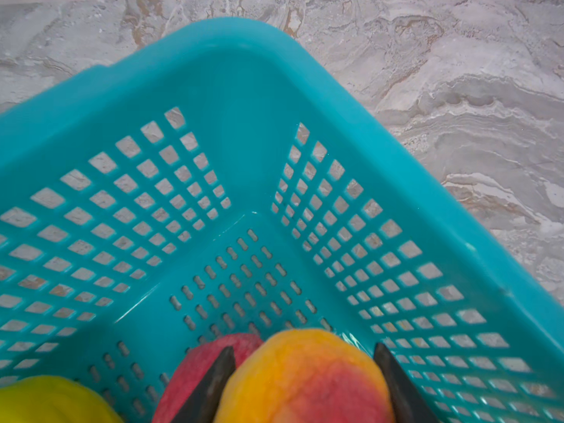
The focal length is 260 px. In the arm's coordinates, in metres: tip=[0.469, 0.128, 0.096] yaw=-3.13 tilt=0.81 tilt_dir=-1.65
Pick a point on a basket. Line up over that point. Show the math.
Basket: pixel (192, 198)
Spot straight below the gripper: (287, 338)
Gap right in the image ≈ -0.056 m
Gap up in the image ≈ 0.074 m
Image right, in the arm's axes = (cos(yaw), sin(yaw)) = (cos(-3.13), sin(-3.13)) = (-1.000, -0.012)
Image up, in the arm's axes = (-sin(yaw), cos(yaw)) = (0.012, -1.000)
Move = gap right * image right + gap up * image up = -0.056 * (-1.000, -0.012) + 0.074 * (0.012, -1.000) = (0.057, -0.073) m
Goal = tip + move = (0.469, 0.128) + (0.057, -0.073) = (0.526, 0.055) m
Distance to move = sqrt(0.057^2 + (-0.073)^2) = 0.093 m
Already lined up (within 0.02 m)? 0.093 >= 0.02, so no
